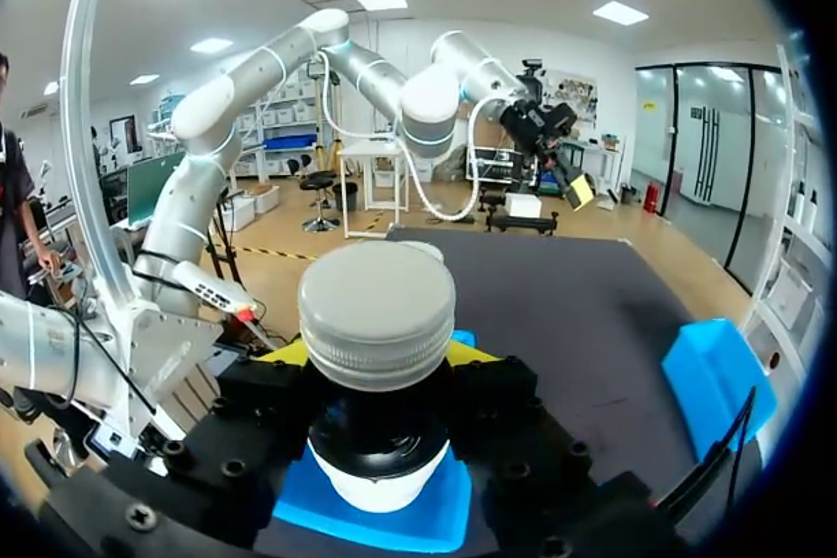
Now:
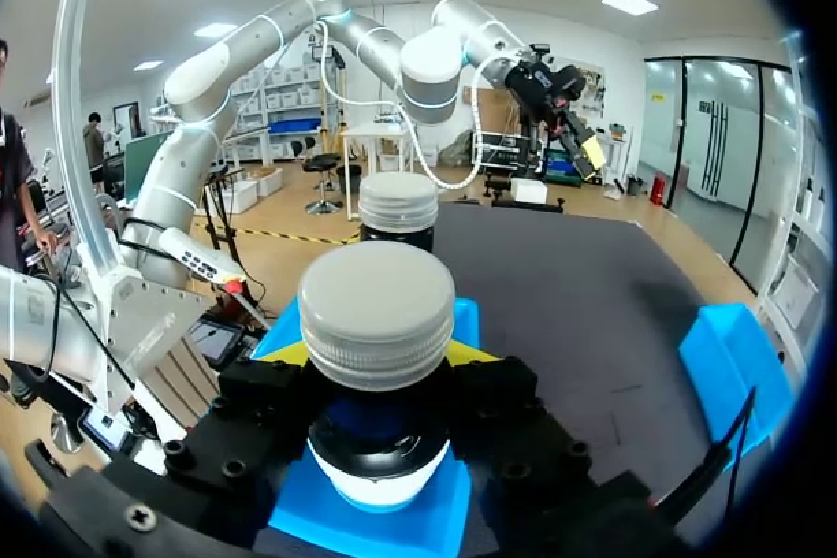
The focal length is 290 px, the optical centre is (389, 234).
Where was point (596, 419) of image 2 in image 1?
[582, 430]
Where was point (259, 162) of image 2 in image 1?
[255, 178]
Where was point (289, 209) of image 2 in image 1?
[286, 227]
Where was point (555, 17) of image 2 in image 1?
[547, 29]
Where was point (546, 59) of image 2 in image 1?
[538, 74]
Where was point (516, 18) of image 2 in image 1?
[507, 32]
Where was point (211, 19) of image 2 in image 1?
[208, 35]
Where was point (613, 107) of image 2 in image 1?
[605, 117]
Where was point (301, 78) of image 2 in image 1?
[296, 95]
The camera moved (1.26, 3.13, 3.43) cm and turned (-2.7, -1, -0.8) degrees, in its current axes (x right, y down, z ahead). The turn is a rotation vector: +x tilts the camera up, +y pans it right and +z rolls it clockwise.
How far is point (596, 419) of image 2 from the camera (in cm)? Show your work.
In image 1: (582, 430)
Lens distortion: too large to triangulate
Depth ≈ 18.4 cm
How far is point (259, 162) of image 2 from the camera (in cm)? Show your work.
In image 1: (255, 178)
Lens distortion: too large to triangulate
Depth ≈ 415.5 cm
